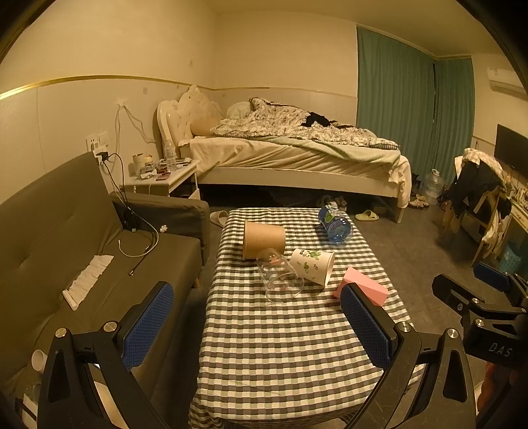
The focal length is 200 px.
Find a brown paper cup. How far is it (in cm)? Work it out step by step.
Location: (262, 239)
Endpoints: (243, 239), (285, 244)
Size in the image = √((285 − 243)² + (244 − 239)²) = 42 px
Physical size ≈ 8.9 cm
Distance from the camera = focal length × physical size / size in the image = 200 × 8.9 / 42 = 42.4 cm
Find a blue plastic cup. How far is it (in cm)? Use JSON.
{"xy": [334, 223], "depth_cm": 49.2}
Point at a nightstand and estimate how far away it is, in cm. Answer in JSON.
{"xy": [165, 181], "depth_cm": 104.3}
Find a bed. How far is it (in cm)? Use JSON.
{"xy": [296, 158], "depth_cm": 143.7}
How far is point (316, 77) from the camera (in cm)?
221.0
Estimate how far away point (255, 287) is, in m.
0.39
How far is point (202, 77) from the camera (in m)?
1.99
